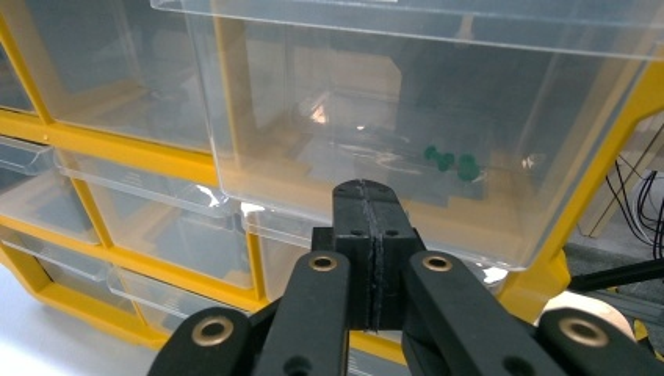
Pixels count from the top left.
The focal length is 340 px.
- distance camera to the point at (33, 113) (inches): 7.5
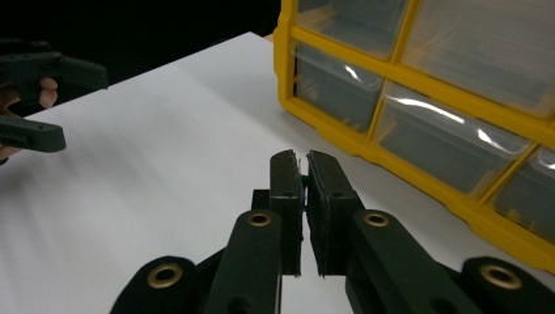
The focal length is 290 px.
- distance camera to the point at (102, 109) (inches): 16.1
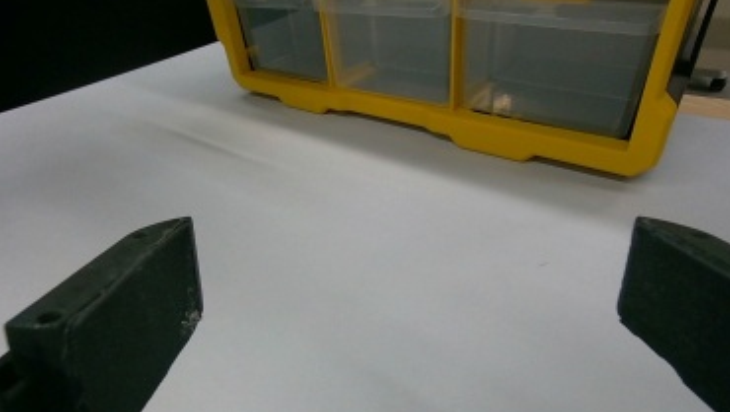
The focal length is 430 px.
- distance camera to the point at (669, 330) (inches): 3.1
